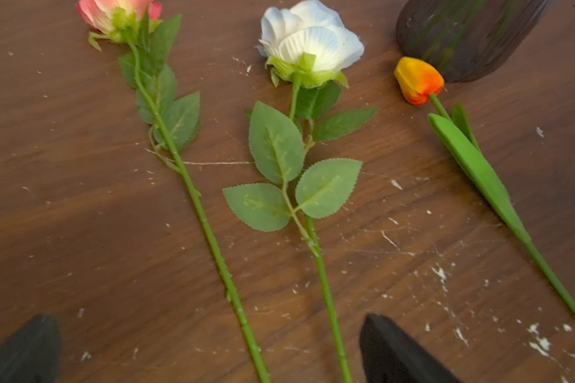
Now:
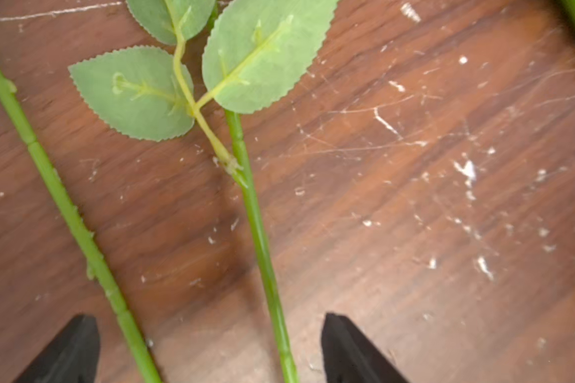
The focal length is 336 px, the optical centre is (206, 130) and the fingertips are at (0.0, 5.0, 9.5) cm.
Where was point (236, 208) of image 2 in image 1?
[308, 274]
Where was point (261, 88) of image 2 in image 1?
[324, 207]
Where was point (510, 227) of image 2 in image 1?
[473, 312]
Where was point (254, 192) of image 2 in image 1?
[323, 262]
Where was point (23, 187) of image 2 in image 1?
[194, 246]
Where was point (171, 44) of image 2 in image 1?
[279, 183]
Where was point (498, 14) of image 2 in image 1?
[444, 191]
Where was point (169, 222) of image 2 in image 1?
[271, 277]
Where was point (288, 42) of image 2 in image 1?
[336, 187]
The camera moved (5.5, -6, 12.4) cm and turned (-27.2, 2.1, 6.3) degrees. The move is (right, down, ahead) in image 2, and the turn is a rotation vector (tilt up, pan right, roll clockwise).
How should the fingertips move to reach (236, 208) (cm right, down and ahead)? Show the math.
Same point in image 1: (308, 274)
Lens distortion: small, but non-square pixels can throw off triangulation
Depth by eye: about 13.4 cm
Right of the camera: about 1.2 cm
Down from the camera: about 2.9 cm
From the fingertips = (right, down, depth) - fingertips = (1.2, 2.9, 13.4) - (0.0, 5.0, 9.5) = (1.2, -2.1, 3.9) cm
Between the fingers? no
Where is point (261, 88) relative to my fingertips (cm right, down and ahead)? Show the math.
Same point in image 1: (324, 207)
Lens distortion: small, but non-square pixels can throw off triangulation
Depth by eye: about 11.9 cm
Right of the camera = (x - centre x) * depth / focal length = (261 - 206) * 11.9 / 336 = 1.9 cm
Down from the camera = (y - centre y) * depth / focal length = (88 - 130) * 11.9 / 336 = -1.5 cm
From the fingertips = (right, down, depth) - fingertips = (1.9, -1.5, 11.9) - (0.0, 5.0, 9.5) = (1.9, -6.5, 2.4) cm
Between the fingers? no
